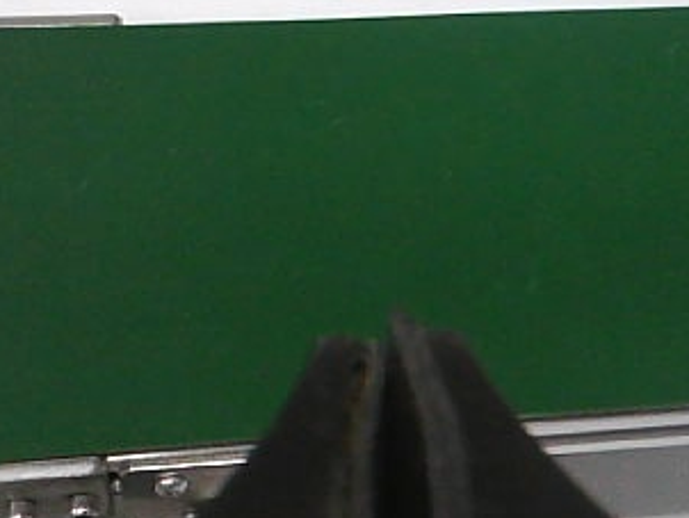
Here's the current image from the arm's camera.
How far off is the point at column 489, row 76 from whoever took this picture?
~36.0 cm
How far off is the point at column 571, row 336 from whoever took this picture?
~30.7 cm
How far off is the point at column 327, row 185 from whoever took this picture?
~33.3 cm
How far off is the point at column 621, row 395 from whoever took this picture?
~29.8 cm
How far off is the point at column 183, row 211 from whoever took this picture?
~32.5 cm
How far off is the point at column 530, row 393 from whoever took this picture?
~29.7 cm
Taking 50 cm as the threshold, is the point at column 484, row 151 beyond it from the camera? Yes or no?
No
